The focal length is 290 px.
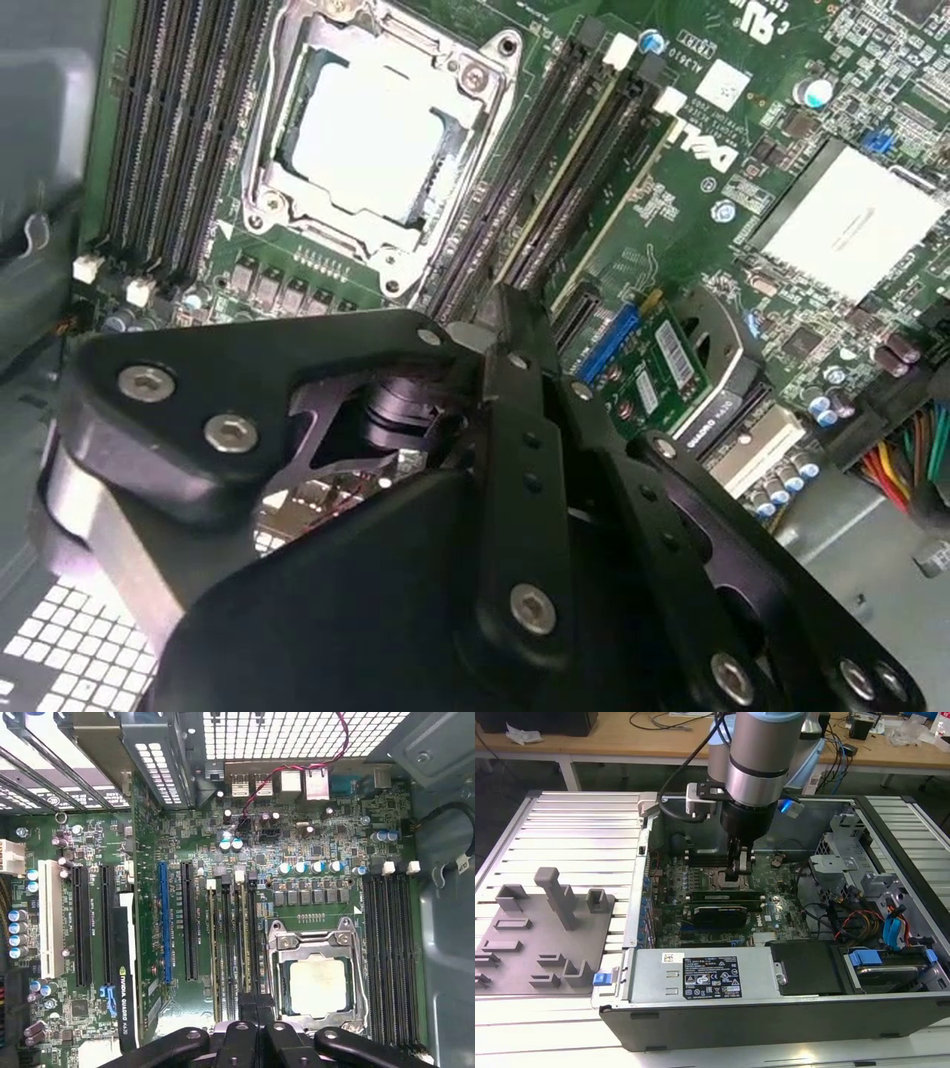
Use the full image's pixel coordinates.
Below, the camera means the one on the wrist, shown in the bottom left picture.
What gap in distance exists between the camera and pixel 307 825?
23.2 centimetres

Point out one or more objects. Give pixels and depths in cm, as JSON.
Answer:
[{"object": "processor socket", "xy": [318, 982], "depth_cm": 22.5}]

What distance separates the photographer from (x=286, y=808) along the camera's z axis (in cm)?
23.5

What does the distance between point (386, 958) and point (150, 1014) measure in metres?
0.18

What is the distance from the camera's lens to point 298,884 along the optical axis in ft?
0.77

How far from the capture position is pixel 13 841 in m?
0.22

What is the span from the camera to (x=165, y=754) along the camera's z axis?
0.15m

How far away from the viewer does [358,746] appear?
0.19 metres

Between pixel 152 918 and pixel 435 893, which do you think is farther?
pixel 435 893

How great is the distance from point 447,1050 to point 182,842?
0.840 ft

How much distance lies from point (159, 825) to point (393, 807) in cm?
19.2

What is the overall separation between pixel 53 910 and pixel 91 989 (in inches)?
2.61

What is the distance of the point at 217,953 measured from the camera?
22.8 centimetres

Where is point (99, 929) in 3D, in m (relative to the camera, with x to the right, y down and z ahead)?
(-0.106, 0.027, 0.224)

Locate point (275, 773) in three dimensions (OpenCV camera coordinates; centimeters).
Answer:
(2.8, -8.8, 21.5)

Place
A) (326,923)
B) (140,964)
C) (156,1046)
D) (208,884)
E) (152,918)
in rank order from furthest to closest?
(326,923) → (208,884) → (152,918) → (140,964) → (156,1046)

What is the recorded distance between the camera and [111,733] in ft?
0.41

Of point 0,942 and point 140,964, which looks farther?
point 0,942
